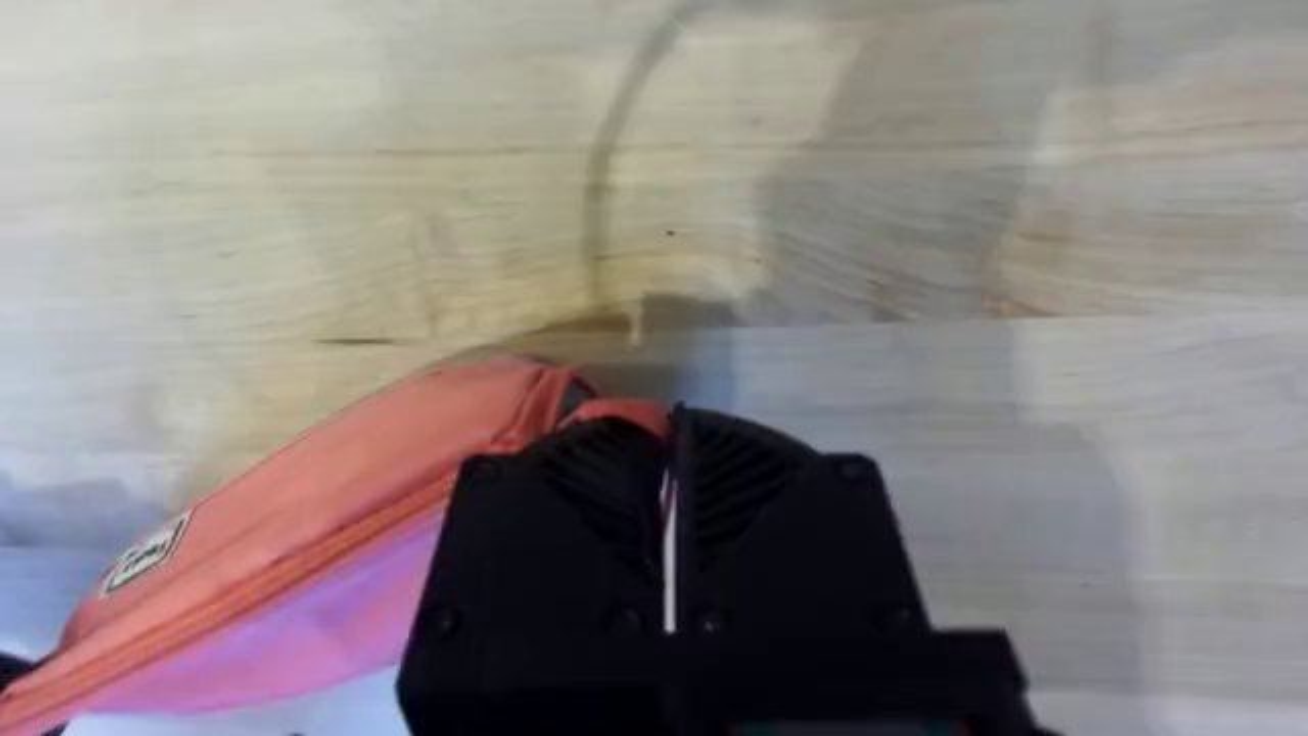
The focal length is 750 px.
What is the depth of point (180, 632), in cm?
23.0
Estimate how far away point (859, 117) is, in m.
0.226
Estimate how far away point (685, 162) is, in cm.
23.8
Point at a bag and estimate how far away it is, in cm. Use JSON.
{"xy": [252, 606], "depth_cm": 22.6}
